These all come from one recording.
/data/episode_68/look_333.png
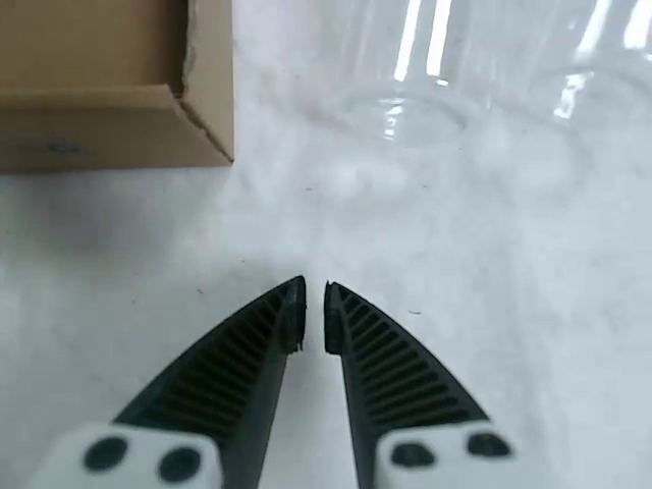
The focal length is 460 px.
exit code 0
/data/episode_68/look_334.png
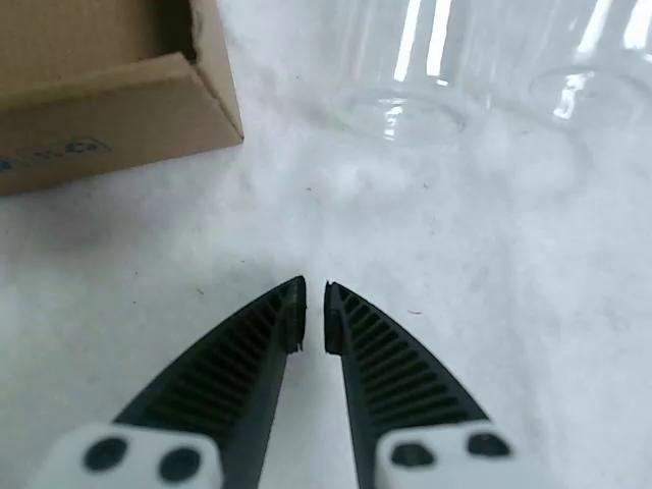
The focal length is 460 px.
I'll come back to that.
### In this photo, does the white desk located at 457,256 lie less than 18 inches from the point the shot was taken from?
Yes

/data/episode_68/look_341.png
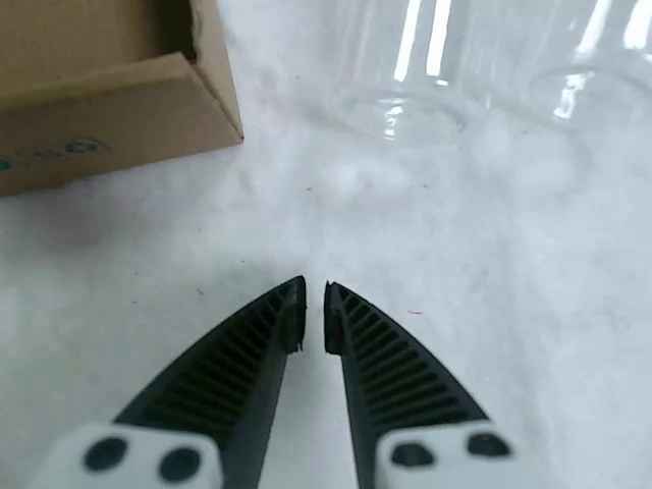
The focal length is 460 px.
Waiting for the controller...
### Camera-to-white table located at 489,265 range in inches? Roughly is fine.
Approx. 7 inches

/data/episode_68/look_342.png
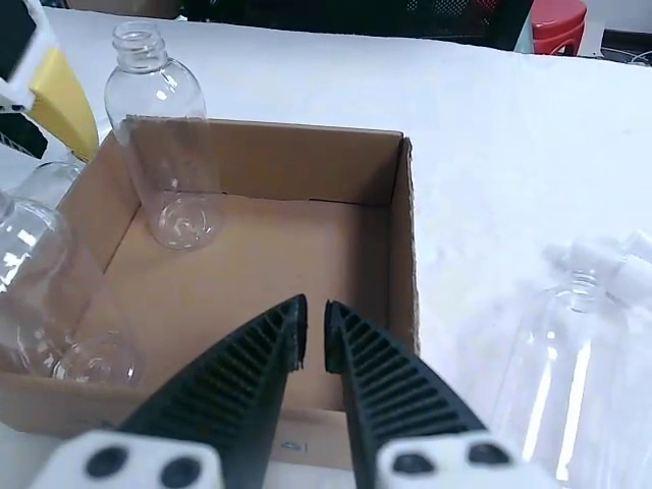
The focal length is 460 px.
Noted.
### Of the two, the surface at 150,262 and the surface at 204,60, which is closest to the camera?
The surface at 150,262

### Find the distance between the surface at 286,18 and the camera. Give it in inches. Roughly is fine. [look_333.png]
Approx. 8 inches

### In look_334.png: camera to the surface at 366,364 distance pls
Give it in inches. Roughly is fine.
Approx. 4 inches

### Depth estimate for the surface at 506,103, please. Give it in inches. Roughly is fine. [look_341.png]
Approx. 8 inches

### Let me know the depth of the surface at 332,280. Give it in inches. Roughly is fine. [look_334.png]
Approx. 7 inches

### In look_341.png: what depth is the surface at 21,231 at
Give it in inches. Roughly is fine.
Approx. 7 inches

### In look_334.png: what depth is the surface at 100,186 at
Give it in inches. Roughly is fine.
Approx. 7 inches

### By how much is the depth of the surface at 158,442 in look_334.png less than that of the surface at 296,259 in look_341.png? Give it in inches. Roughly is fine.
4 inches

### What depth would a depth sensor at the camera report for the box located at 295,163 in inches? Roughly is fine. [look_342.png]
Approx. 10 inches

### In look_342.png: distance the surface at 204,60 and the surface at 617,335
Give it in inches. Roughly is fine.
Approx. 15 inches

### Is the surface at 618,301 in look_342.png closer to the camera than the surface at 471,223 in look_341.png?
No

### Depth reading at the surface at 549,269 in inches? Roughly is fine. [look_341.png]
Approx. 7 inches

